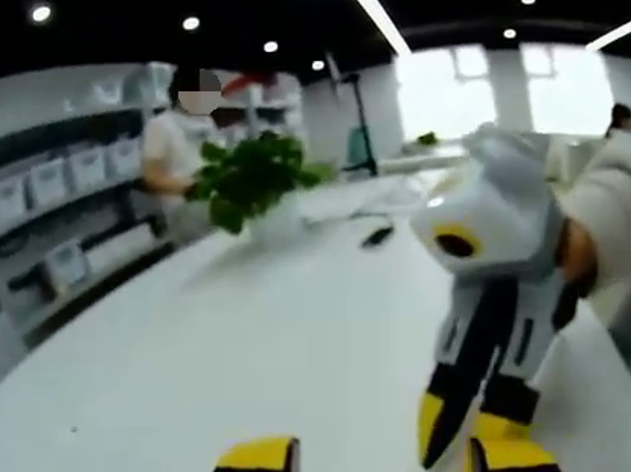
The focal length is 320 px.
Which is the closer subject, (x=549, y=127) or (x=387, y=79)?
(x=549, y=127)

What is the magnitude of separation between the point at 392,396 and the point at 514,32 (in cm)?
543.2

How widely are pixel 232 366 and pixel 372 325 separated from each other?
0.17m

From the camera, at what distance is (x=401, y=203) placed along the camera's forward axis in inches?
38.37

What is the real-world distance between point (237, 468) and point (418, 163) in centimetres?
331.6

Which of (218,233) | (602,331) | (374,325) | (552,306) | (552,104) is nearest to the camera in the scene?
(552,306)

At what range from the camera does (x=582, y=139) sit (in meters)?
3.59

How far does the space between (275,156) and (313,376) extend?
1.880 feet

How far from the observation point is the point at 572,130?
365.6 centimetres

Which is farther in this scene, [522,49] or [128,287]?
[522,49]

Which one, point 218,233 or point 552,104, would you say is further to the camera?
point 552,104

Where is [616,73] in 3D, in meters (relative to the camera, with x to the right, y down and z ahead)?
(4.392, -2.918, 2.951)

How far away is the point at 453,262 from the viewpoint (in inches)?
7.01

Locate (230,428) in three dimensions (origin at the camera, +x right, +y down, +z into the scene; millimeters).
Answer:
(-83, 164, 244)

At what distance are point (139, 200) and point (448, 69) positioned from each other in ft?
14.93

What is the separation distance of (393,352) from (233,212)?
0.57 meters

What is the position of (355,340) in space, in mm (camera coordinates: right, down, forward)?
(42, 112, 334)

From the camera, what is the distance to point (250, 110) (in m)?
3.42

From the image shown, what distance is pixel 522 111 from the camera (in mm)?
3967

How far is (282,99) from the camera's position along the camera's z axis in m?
4.30

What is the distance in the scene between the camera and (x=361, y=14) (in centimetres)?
367.6

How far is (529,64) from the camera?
3.72 metres

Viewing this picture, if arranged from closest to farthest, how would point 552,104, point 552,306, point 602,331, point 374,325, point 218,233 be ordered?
point 552,306 < point 602,331 < point 374,325 < point 218,233 < point 552,104
